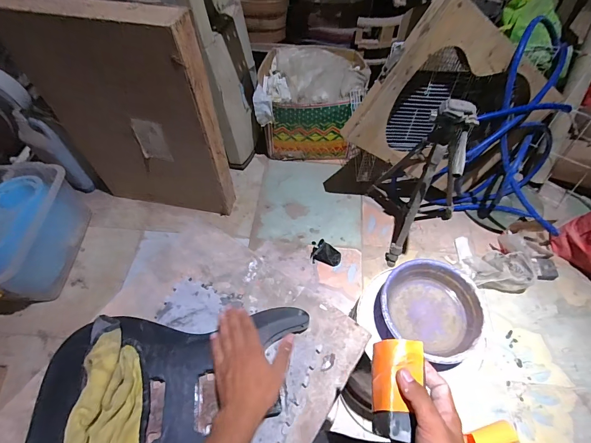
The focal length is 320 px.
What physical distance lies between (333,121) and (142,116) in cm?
62.8

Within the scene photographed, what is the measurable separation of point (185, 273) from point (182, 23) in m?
0.540

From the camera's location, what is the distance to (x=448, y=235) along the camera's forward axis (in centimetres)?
118.2

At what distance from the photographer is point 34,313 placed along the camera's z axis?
1.030m

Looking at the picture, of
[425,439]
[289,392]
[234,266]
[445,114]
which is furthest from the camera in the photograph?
[445,114]

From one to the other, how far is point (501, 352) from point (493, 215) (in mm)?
486

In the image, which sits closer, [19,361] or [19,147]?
[19,361]

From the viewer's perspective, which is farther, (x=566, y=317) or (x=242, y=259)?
(x=566, y=317)

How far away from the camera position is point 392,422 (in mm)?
332

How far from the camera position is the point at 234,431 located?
15.77 inches

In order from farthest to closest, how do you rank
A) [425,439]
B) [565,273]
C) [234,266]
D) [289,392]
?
[565,273], [234,266], [289,392], [425,439]

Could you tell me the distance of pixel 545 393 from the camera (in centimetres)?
90.1

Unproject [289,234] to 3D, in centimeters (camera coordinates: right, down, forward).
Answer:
(-2.1, 4.6, 118.4)

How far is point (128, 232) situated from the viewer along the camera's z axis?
1.195 meters

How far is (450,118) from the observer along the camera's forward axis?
75.9 cm

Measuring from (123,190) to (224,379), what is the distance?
39.64 inches

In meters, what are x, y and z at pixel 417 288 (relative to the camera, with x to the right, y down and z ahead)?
(0.270, 0.148, 0.720)

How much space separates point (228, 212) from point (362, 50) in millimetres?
825

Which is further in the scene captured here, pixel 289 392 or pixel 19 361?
pixel 19 361

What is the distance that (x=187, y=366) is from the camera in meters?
0.518

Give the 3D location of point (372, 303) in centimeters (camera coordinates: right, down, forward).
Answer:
(16.7, 17.7, 70.5)

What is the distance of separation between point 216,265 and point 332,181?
0.726 m

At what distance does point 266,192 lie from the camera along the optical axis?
4.169 feet
